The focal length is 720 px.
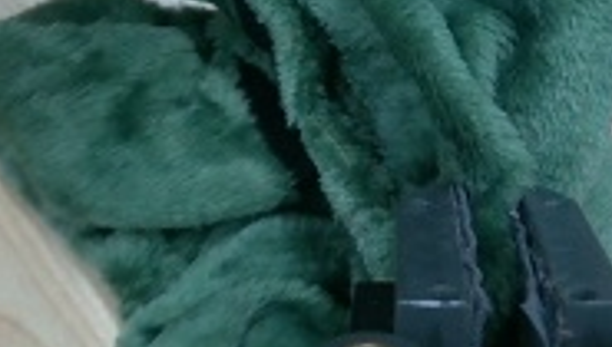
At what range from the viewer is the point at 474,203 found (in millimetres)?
103

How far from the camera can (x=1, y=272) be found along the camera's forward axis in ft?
0.606

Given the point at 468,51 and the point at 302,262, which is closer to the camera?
the point at 468,51

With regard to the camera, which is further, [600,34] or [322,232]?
[322,232]

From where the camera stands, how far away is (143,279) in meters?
0.165

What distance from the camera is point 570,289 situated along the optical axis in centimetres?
7.4

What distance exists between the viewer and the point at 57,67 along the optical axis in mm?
173

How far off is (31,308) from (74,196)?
34 millimetres

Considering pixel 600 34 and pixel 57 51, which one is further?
pixel 57 51

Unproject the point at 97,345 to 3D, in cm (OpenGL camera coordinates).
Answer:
(-4.8, -4.1, -17.7)

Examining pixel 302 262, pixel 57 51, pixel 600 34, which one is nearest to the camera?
pixel 600 34

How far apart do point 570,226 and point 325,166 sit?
4.5 centimetres

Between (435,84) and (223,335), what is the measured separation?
0.207ft

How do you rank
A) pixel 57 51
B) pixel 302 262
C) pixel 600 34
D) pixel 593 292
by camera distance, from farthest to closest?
1. pixel 57 51
2. pixel 302 262
3. pixel 600 34
4. pixel 593 292

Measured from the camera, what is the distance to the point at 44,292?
0.599 feet

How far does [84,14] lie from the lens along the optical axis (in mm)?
187

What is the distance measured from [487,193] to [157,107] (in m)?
0.091

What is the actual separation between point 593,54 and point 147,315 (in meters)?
0.099

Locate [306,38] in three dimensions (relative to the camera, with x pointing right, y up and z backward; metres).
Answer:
(0.001, 0.023, -0.126)

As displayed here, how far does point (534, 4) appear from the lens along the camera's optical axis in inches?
4.33

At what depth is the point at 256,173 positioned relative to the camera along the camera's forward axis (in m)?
0.159

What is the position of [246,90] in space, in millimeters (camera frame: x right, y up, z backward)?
(-13, 19, -169)

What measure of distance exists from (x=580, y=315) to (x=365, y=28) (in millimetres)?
62
